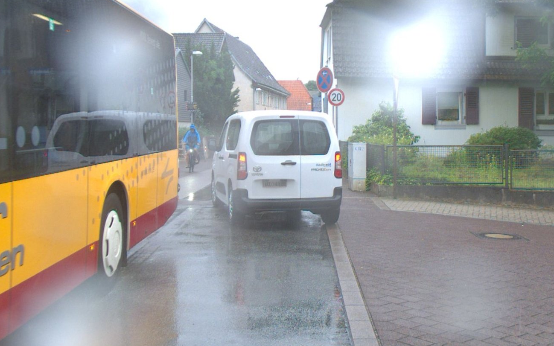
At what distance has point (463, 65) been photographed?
80.1 feet

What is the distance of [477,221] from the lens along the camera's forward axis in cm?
1211

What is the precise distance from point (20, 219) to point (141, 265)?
11.9 feet

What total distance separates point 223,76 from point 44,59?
40780 mm

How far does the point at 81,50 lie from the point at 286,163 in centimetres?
335

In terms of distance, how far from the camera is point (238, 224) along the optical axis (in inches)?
415

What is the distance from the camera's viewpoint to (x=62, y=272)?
5226 mm

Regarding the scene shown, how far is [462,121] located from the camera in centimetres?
2453

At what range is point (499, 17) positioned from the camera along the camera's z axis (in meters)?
24.5

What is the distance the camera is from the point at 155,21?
330 inches

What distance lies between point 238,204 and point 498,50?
17237 mm

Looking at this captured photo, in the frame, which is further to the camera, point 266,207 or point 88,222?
point 266,207

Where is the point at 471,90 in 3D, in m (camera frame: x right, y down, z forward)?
(6.98, -2.81, 24.25)

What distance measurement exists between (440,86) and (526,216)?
1178 centimetres

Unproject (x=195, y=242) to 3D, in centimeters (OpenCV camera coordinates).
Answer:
(-121, 99, 1038)

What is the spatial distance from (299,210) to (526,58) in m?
15.0

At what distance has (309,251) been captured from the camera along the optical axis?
35.0ft

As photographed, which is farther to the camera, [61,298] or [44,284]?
[61,298]

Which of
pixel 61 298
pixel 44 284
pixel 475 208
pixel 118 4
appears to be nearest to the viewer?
pixel 44 284

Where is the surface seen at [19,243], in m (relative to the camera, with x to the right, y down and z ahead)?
(-1.60, 0.42, 4.42)

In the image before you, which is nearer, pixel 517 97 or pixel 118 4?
pixel 118 4

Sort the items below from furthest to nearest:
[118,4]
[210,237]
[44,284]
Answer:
1. [210,237]
2. [118,4]
3. [44,284]

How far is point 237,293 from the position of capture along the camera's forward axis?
34.0 ft
